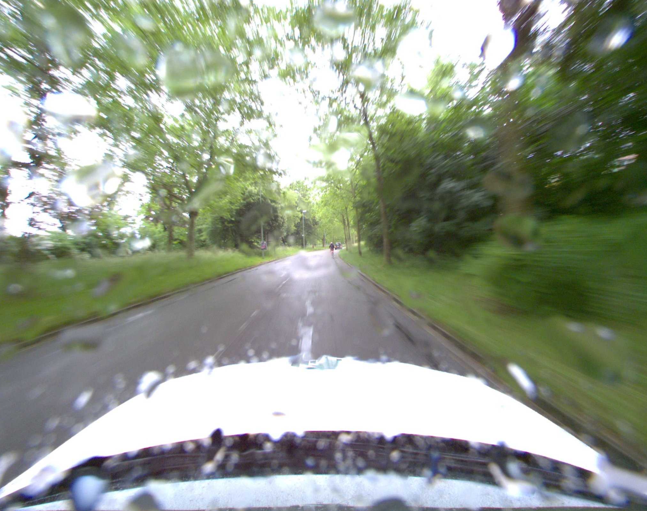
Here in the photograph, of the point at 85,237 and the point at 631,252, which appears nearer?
the point at 631,252

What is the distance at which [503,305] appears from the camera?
6.05 m

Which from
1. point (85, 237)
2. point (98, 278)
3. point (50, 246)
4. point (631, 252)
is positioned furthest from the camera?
point (85, 237)

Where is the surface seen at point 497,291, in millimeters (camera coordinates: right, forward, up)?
(3013, 5516, -609)

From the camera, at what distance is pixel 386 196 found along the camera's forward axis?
1896 cm

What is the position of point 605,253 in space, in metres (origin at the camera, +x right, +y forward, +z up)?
(5.93, 6.76, 0.05)

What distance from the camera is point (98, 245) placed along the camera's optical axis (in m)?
30.8

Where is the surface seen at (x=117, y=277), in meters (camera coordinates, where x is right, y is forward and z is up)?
(-8.46, 12.42, -0.86)

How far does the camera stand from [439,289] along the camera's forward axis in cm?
833

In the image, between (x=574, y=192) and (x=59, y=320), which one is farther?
(x=574, y=192)

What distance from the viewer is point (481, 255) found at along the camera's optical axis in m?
5.87

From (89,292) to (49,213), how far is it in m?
28.2

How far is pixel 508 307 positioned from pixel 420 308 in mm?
1592

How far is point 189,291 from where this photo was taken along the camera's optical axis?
458 inches

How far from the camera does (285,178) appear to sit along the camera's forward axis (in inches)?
756

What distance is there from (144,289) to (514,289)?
997 cm

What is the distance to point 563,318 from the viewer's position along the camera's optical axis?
16.2 ft

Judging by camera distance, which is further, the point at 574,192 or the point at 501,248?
the point at 574,192

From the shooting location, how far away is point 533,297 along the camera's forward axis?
5.19m

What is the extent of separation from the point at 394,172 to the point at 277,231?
24693 mm

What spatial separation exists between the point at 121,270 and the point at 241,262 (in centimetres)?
1314

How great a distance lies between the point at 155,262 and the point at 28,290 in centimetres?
729

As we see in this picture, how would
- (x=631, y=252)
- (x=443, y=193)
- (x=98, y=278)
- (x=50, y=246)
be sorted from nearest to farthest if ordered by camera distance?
1. (x=631, y=252)
2. (x=98, y=278)
3. (x=443, y=193)
4. (x=50, y=246)
